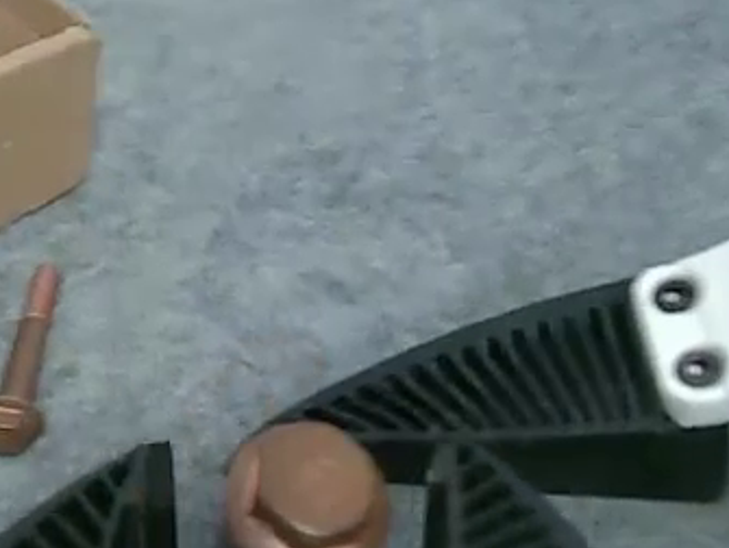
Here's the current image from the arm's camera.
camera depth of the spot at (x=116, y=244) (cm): 34.5
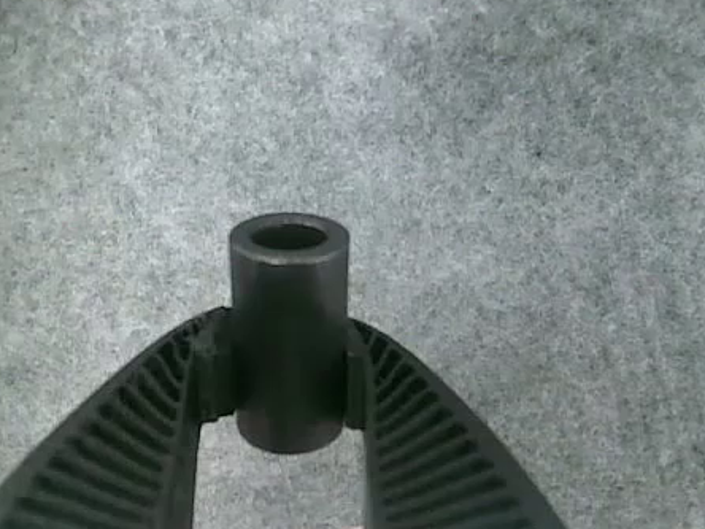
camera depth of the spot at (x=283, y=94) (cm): 23.0
